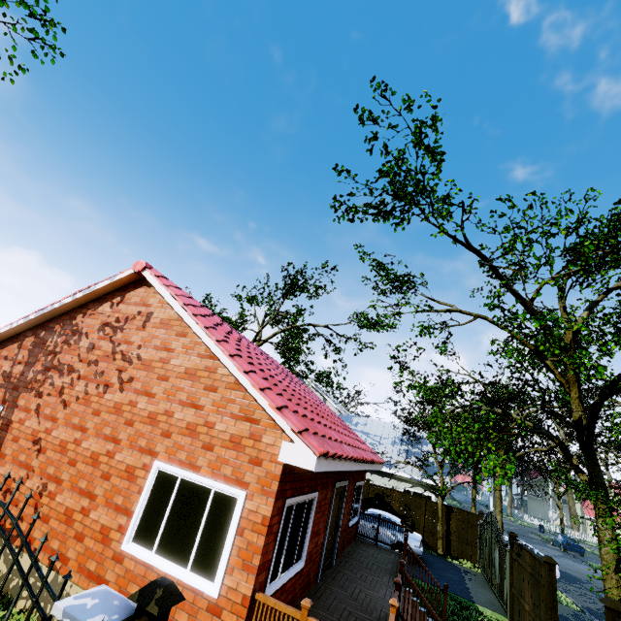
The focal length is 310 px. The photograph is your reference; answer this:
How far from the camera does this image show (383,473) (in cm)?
2111

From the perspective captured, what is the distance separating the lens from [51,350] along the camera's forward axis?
8039 millimetres

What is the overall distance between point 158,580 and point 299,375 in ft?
79.3

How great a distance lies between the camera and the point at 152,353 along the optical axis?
6.99 m

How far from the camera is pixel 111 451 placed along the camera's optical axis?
20.4 feet

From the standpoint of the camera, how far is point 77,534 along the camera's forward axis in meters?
5.66

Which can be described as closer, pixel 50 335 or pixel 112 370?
pixel 112 370

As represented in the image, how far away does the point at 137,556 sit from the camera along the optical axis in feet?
16.9

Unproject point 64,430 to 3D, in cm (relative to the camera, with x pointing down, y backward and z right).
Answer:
(262, -679, -538)

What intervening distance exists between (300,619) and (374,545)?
31.7 feet

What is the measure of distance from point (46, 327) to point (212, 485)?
692 centimetres

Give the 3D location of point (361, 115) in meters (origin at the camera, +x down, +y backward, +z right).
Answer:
(-5.71, -9.12, 1.50)

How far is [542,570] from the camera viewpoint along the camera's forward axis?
8.64 m

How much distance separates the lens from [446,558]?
16250 millimetres

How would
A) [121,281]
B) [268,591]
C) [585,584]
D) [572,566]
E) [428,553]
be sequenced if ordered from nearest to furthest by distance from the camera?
[268,591], [121,281], [428,553], [585,584], [572,566]

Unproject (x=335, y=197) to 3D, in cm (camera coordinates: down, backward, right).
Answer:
(-361, -991, 79)

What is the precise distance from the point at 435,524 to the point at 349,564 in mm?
11055

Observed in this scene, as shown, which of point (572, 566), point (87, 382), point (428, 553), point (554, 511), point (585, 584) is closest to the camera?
point (87, 382)

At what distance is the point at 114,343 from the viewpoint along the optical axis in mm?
7473

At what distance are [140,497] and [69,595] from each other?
1770mm

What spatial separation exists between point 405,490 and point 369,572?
12755mm

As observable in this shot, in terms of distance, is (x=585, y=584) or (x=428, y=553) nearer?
(x=428, y=553)

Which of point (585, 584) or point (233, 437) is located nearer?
point (233, 437)
